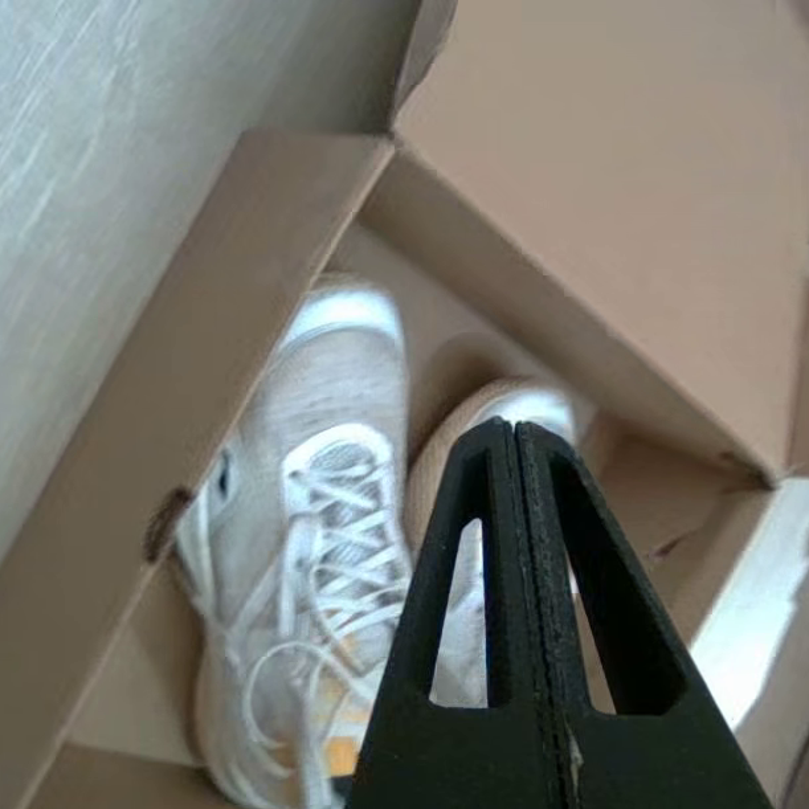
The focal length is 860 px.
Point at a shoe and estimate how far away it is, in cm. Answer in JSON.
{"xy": [293, 544], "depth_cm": 36.8}
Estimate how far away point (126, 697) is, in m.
0.412
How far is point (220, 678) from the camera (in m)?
0.394
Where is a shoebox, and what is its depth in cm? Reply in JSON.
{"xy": [611, 203], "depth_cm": 37.2}
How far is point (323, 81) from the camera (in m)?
0.368
